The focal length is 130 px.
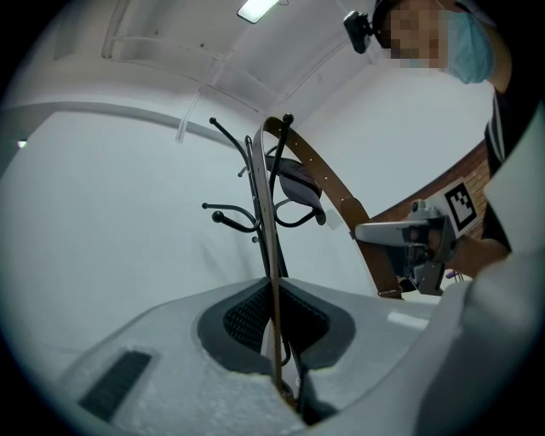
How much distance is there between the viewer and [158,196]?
41.7 centimetres

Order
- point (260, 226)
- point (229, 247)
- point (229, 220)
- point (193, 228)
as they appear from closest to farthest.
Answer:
1. point (229, 220)
2. point (260, 226)
3. point (193, 228)
4. point (229, 247)

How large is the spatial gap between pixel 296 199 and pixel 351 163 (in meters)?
1.47

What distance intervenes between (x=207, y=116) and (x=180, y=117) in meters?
0.24

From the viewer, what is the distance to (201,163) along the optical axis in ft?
2.05

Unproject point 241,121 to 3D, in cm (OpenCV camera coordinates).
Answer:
(-30.1, -92.3, 106.5)

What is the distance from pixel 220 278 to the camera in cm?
43.8

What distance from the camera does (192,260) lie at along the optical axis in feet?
1.34

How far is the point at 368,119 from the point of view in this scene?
1.20m

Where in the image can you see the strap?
(268, 255)

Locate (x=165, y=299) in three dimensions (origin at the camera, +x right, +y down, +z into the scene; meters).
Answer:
(-0.335, 0.262, 0.291)

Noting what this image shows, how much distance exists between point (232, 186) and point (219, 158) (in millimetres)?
219

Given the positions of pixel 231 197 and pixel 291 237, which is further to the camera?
pixel 291 237

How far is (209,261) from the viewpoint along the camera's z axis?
1.456ft

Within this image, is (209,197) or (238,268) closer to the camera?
(238,268)

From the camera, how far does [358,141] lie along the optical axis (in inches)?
49.83

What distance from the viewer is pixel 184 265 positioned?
381mm

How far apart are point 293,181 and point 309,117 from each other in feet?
7.51
